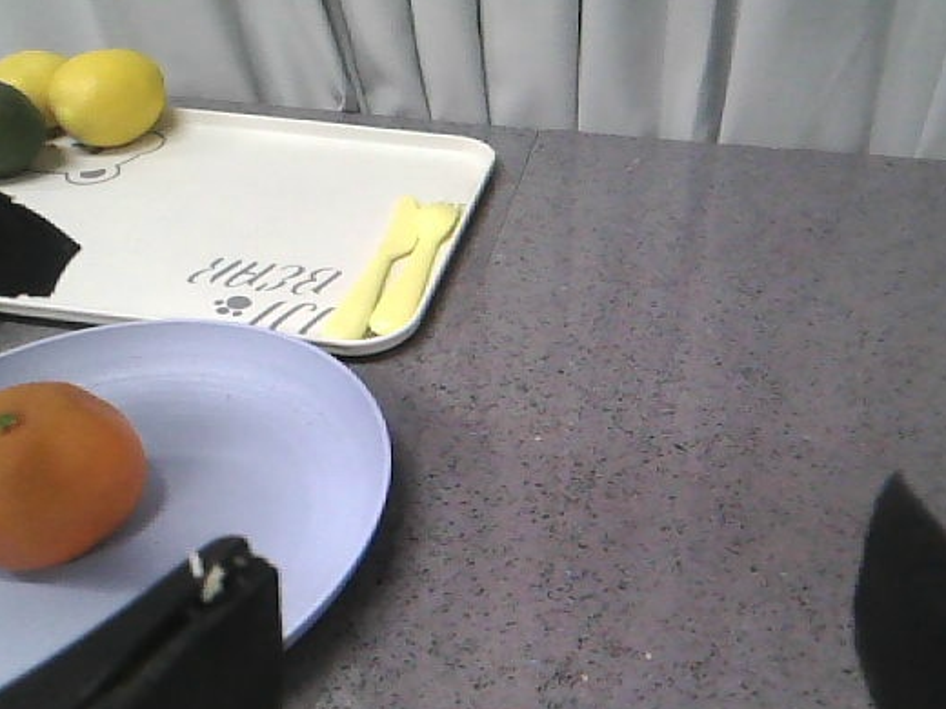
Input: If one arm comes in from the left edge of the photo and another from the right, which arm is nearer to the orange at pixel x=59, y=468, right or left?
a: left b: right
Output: a: left
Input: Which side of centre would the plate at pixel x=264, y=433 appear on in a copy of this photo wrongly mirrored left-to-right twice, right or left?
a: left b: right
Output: a: left
